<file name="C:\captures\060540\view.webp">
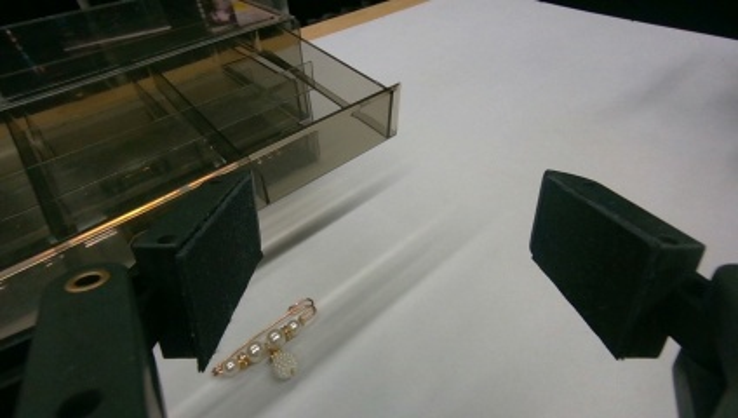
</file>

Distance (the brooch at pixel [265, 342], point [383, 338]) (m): 0.059
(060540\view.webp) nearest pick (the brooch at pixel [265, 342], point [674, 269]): point [674, 269]
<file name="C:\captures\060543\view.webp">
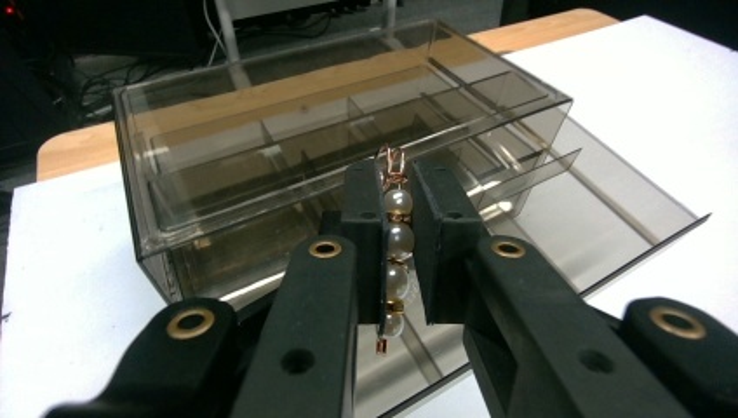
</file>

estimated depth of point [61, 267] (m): 0.262
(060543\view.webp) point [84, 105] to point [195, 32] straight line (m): 0.568
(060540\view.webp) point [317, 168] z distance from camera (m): 0.176
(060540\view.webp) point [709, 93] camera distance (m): 0.347
